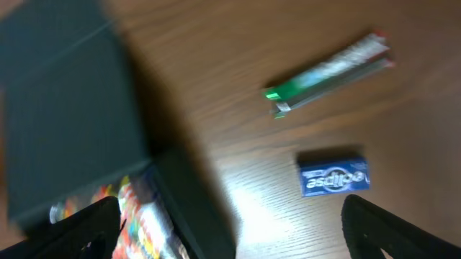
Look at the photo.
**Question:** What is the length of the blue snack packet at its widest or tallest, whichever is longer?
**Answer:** I make the blue snack packet about 7.5 cm.

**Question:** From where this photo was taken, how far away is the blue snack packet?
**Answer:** That's 26.8 cm.

